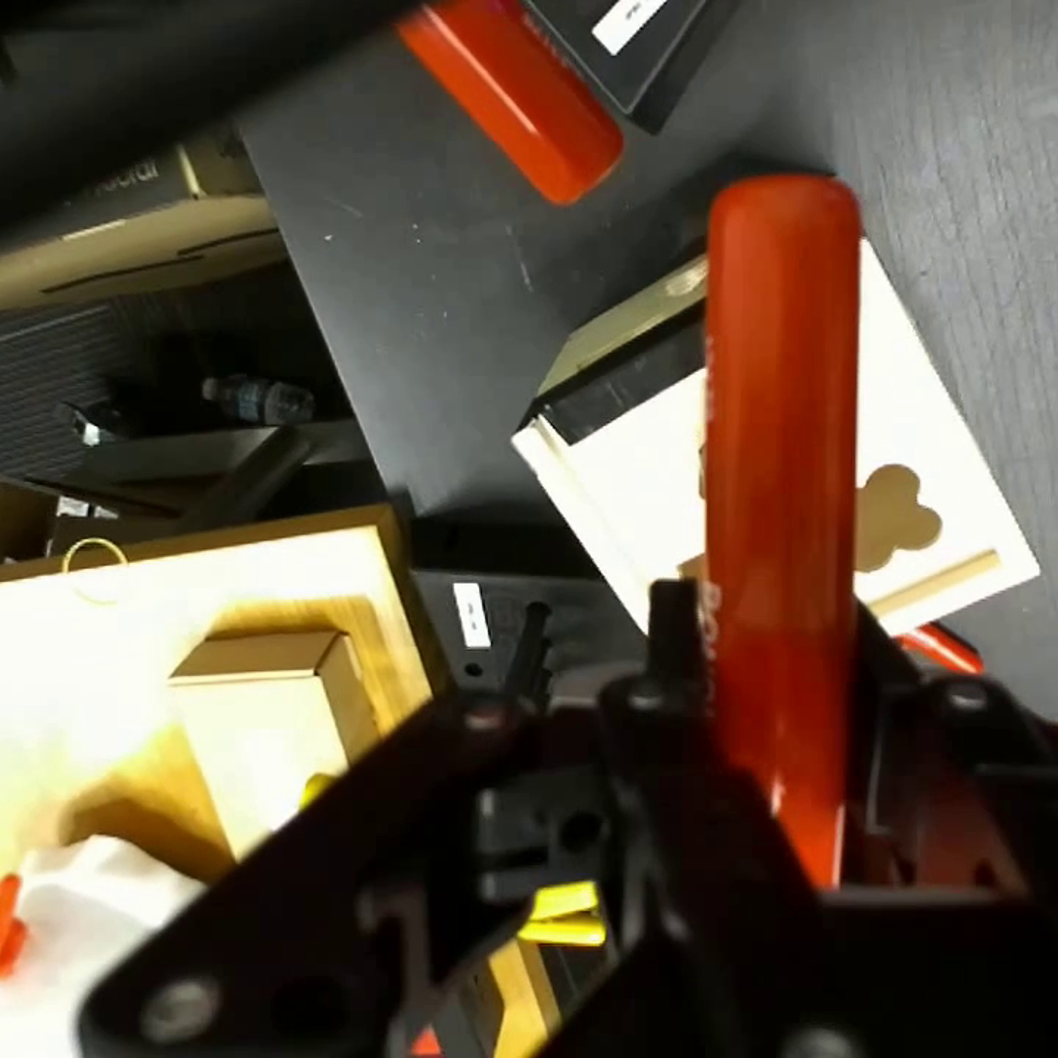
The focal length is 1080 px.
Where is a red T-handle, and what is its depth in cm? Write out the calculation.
Position in the image: (783, 440)
Edges: (706, 530), (855, 532)
Apparent span = √((855 − 706)² + (532 − 530)²) = 149 px
Physical span ≈ 1.9 cm
Depth = focal length × physical span ÷ apparent span = 1080 × 1.9 ÷ 149 = 13.8 cm
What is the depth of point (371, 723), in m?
0.61
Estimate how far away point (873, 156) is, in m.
0.47
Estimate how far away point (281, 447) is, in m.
1.31
